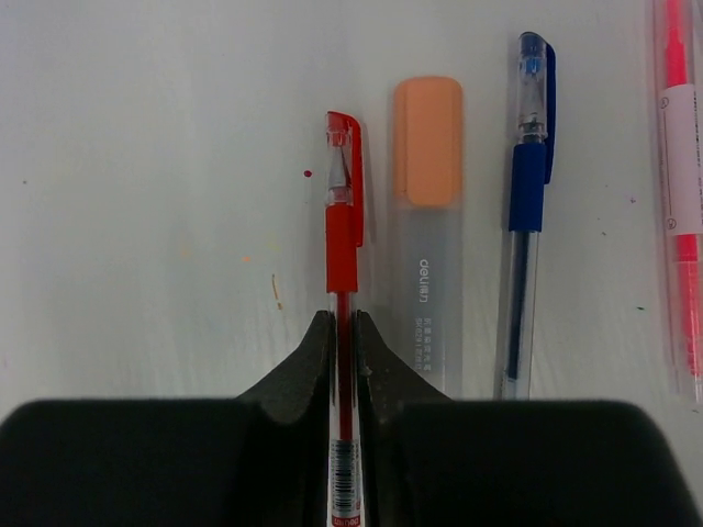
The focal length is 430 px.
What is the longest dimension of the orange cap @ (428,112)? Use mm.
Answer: 44 mm.
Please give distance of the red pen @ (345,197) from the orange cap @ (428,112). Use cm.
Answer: They're about 3.9 cm apart.
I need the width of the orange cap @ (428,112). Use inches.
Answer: About 0.9 in across.
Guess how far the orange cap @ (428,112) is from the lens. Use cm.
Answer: It's roughly 14.0 cm from the lens.
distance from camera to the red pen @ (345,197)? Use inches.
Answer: Around 5.7 in.
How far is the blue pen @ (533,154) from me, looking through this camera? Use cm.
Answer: Its depth is about 14.2 cm.
